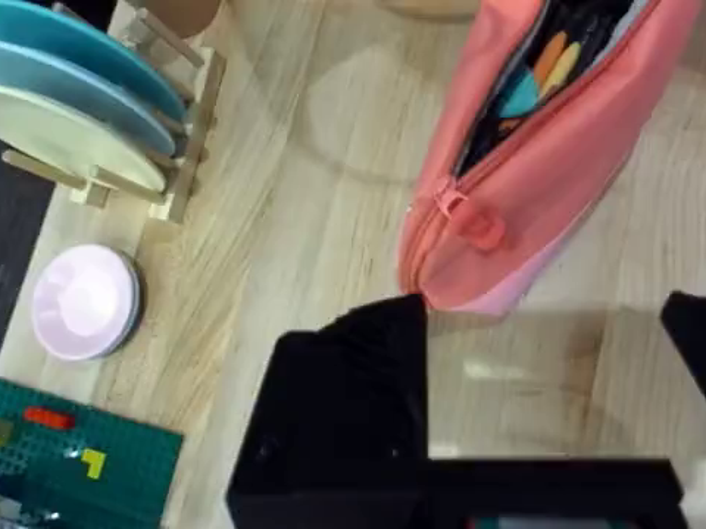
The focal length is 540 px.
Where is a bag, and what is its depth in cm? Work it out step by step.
Location: (575, 175)
Endpoints: (445, 103), (615, 174)
Span in pixels = sqrt((615 - 445)**2 + (174 - 103)**2) = 184 px
Real span ~ 9.7 cm
Distance from the camera = focal length * real span / span in pixels = 540 * 9.7 / 184 = 28.5 cm
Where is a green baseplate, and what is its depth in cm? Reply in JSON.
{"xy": [47, 456], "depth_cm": 36.1}
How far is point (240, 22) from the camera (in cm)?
39.6
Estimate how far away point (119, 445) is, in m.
0.353
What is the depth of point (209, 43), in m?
0.398
